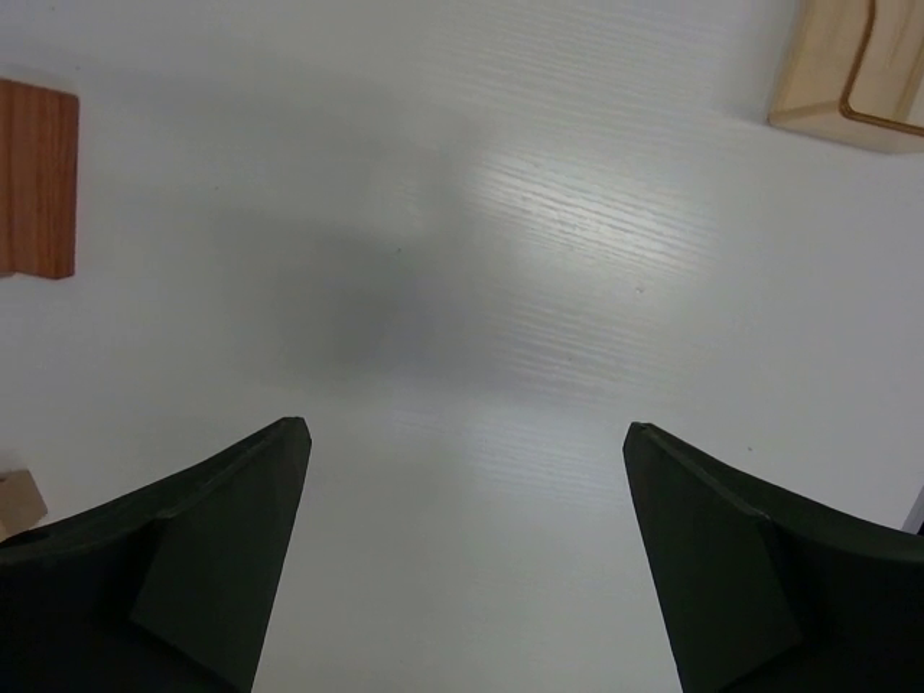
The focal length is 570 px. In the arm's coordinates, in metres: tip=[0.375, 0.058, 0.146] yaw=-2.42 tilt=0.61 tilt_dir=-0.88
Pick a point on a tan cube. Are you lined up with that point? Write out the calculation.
Tan cube: pixel (23, 508)
Spot straight below the gripper: (458, 320)
Error right in the image ≈ -0.245 m
Error up in the image ≈ -0.103 m
Image right, in the arm's axes = (cos(yaw), sin(yaw)) = (cos(-2.42), sin(-2.42)) = (-0.751, -0.661)
Image up, in the arm's axes = (-sin(yaw), cos(yaw)) = (0.661, -0.751)
Move = error right × image right + error up × image up = -0.245 × (-0.751, -0.661) + (-0.103) × (0.661, -0.751) = (0.116, 0.239) m
Goal = tip + move = (0.375, 0.058) + (0.116, 0.239) = (0.491, 0.297) m
Distance to move = √(0.116² + 0.239²) = 0.266 m
Lined up (within 0.02 m)? 0.266 ≥ 0.02, so no
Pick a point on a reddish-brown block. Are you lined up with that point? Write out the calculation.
Reddish-brown block: pixel (39, 116)
Spot straight below the gripper: (458, 320)
Error right in the image ≈ -0.193 m
Error up in the image ≈ 0.100 m
Image right, in the arm's axes = (cos(yaw), sin(yaw)) = (cos(-2.42), sin(-2.42)) = (-0.751, -0.661)
Image up, in the arm's axes = (-sin(yaw), cos(yaw)) = (0.661, -0.751)
Move = error right × image right + error up × image up = -0.193 × (-0.751, -0.661) + 0.100 × (0.661, -0.751) = (0.211, 0.052) m
Goal = tip + move = (0.375, 0.058) + (0.211, 0.052) = (0.586, 0.110) m
Distance to move = √(0.211² + 0.052²) = 0.217 m
Lined up (within 0.02 m)? 0.217 ≥ 0.02, so no
